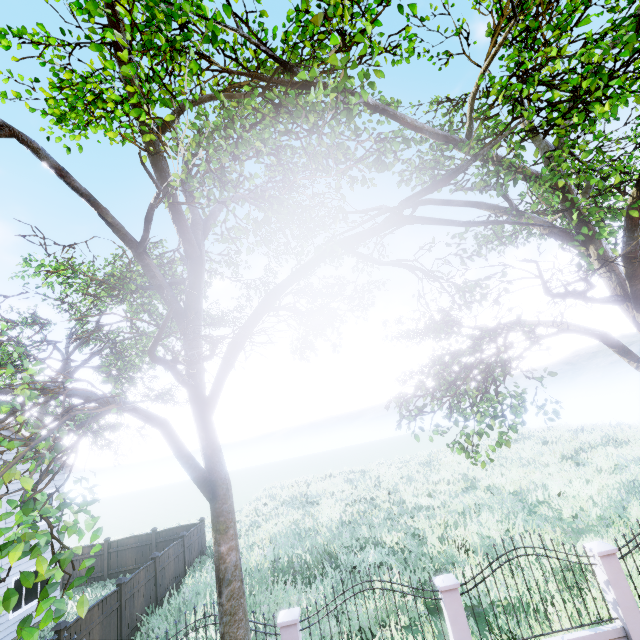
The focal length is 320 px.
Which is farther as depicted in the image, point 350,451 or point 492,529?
point 350,451

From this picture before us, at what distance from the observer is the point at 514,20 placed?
6090 millimetres

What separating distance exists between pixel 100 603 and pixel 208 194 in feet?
43.0

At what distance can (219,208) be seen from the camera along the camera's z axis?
28.1ft

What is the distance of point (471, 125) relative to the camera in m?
7.73

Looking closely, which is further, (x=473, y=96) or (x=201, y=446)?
(x=473, y=96)

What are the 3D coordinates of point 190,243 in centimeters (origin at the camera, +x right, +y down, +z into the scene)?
(-290, -171, 716)

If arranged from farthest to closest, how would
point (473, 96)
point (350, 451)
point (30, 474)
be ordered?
point (350, 451)
point (473, 96)
point (30, 474)

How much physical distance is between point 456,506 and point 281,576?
10.4 m

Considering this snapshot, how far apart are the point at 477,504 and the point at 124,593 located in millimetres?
16120

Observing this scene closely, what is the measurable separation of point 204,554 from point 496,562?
1467cm

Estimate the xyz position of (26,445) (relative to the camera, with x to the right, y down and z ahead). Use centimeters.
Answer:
(-386, 165, 421)

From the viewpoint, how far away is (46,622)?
239cm

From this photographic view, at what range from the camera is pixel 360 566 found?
13078 mm

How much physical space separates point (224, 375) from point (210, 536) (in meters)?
20.6

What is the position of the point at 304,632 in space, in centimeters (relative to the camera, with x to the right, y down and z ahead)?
(-46, 931, 953)

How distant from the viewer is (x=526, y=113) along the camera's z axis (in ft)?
13.5

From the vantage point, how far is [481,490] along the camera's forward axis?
68.8ft

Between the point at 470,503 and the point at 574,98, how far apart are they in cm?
1934

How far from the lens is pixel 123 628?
35.3 feet

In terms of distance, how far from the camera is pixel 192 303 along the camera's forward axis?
24.3ft

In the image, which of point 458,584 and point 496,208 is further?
point 496,208

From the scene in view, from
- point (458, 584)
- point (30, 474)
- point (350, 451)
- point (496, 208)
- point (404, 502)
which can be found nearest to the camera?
point (30, 474)
